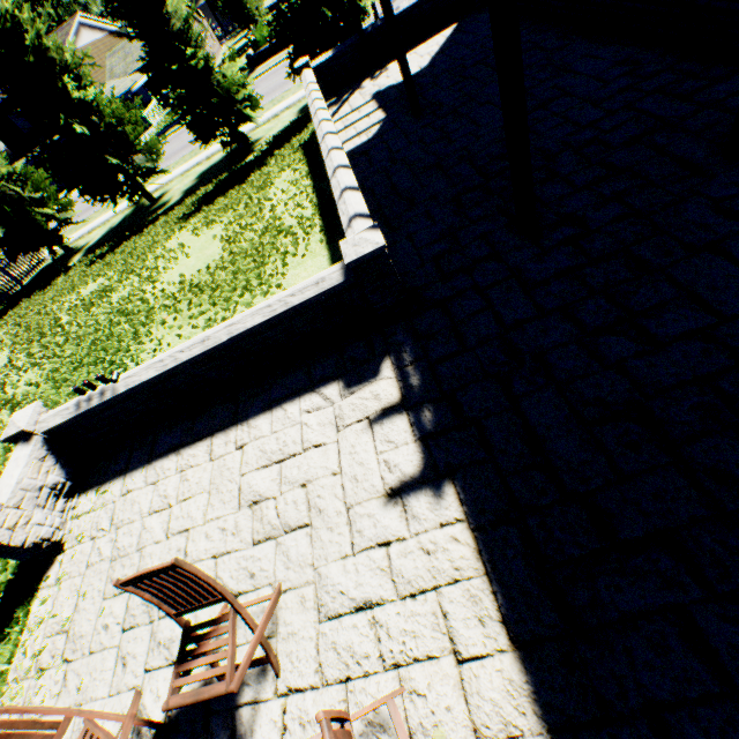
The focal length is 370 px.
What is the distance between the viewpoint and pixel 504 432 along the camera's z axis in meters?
3.11

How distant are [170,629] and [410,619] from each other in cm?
229

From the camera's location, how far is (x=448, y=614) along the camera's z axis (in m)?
2.55

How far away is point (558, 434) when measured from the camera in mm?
2922

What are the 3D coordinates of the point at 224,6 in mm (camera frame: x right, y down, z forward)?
(-10436, -26152, 26609)

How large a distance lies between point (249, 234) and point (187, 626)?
7268 millimetres

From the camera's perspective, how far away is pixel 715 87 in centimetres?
441

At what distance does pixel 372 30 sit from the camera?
1006 cm

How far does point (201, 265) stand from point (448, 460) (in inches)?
290

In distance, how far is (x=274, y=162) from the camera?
38.5ft

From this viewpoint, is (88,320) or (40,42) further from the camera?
(40,42)

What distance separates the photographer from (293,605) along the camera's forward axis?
3016 mm

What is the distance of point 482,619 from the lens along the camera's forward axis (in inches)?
96.9

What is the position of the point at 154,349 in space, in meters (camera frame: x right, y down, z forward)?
(-3.78, -0.36, 6.49)

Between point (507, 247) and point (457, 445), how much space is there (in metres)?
2.51

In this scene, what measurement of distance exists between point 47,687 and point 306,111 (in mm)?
19244

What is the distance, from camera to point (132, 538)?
164 inches

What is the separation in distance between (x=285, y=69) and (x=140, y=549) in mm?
29212

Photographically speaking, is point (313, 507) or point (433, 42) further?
point (433, 42)

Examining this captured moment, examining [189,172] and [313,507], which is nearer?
[313,507]

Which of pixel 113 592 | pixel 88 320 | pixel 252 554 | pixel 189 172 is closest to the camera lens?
pixel 252 554

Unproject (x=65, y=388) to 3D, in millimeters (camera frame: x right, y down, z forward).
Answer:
(-5922, 371, 7191)

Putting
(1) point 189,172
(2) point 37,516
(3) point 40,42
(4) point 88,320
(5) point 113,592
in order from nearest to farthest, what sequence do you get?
(5) point 113,592 → (2) point 37,516 → (4) point 88,320 → (3) point 40,42 → (1) point 189,172
